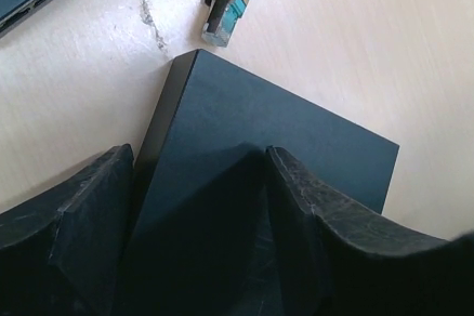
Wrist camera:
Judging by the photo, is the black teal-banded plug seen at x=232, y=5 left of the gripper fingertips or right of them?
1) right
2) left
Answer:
1
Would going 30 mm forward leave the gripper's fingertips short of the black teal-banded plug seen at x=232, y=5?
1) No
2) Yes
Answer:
2
